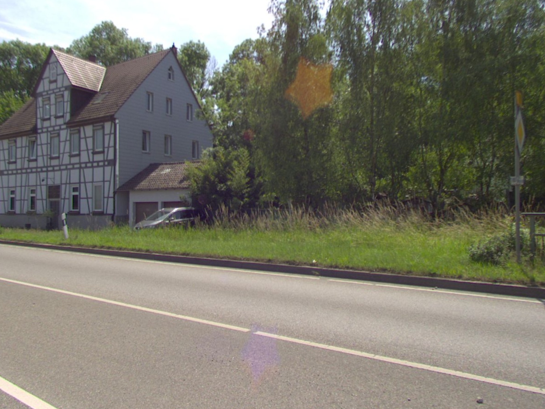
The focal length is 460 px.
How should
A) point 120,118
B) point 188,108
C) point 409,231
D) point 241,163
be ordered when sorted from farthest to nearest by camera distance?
point 188,108
point 120,118
point 241,163
point 409,231

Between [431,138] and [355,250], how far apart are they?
9.21 meters

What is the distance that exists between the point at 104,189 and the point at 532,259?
29450mm

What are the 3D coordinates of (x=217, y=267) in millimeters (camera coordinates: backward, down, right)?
(-10626, 1429, -1306)

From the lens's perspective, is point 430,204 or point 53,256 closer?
point 53,256

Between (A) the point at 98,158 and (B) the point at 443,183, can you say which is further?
(A) the point at 98,158

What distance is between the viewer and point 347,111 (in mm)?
20357

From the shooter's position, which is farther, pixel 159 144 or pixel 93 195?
pixel 159 144

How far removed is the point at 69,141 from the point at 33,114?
26.1 ft

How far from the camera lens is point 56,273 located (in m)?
9.54

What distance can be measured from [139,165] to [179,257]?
78.2ft

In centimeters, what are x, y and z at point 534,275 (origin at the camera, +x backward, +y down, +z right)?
(-759, 108, 406)

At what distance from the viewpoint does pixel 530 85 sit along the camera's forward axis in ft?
59.4

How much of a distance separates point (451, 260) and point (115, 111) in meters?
28.4

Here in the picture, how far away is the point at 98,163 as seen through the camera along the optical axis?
33000 millimetres

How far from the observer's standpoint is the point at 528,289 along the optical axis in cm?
726

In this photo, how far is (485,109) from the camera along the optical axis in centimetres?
1965

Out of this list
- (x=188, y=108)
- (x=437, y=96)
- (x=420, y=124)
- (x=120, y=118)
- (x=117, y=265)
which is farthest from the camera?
(x=188, y=108)

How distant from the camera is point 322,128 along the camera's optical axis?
19724mm

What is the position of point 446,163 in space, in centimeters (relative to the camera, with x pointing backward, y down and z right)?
(-1995, -168, 722)

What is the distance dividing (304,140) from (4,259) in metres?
13.5

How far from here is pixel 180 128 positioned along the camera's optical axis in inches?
1492

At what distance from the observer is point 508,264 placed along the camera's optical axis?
323 inches
